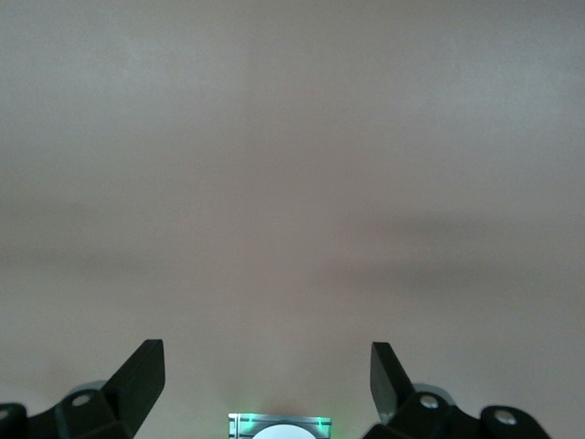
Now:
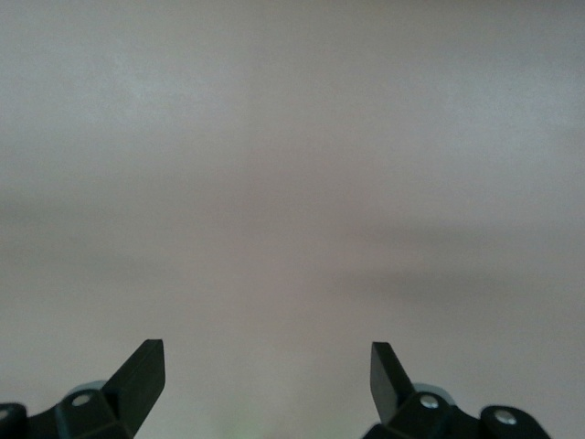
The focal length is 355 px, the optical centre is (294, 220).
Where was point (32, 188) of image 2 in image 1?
[31, 154]
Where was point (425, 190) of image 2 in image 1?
[429, 149]
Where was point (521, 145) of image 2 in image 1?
[527, 101]
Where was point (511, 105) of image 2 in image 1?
[517, 59]
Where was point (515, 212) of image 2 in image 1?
[519, 170]
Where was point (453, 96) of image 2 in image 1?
[458, 50]
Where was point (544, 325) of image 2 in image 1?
[547, 284]
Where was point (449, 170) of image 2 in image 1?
[453, 128]
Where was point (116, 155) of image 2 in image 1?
[115, 118]
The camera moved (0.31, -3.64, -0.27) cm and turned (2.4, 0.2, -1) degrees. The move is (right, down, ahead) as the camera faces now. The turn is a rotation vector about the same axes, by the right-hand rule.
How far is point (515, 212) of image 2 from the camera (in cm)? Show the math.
Match in image 1: (519, 170)
Lens distortion: small
Without the rotation = (519, 170) rotated by (-2.4, -0.2, 1) degrees = (517, 189)
Parallax in y = 189 - 212 = -23 px
Pixels from centre = 189 - 220 = -31 px
Depth = (focal length · move down - pixels from centre · move ahead) / parallax = (355 · (-3.64) - (-31) · (-0.27)) / (-23) = (-1292.2 - 8.37) / (-23) = -1300.57 / (-23) = 56.5 cm
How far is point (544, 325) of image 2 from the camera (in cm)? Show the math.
Match in image 1: (547, 284)
Lens distortion: small
Without the rotation = (547, 284) rotated by (-2.4, -0.2, 1) degrees = (546, 304)
Parallax in y = 304 - 325 = -21 px
Pixels from centre = 304 - 220 = 84 px
Depth = (focal length · move down - pixels from centre · move ahead) / parallax = (355 · (-3.64) - 84 · (-0.27)) / (-21) = (-1292.2 - (-22.68)) / (-21) = -1269.52 / (-21) = 60.5 cm
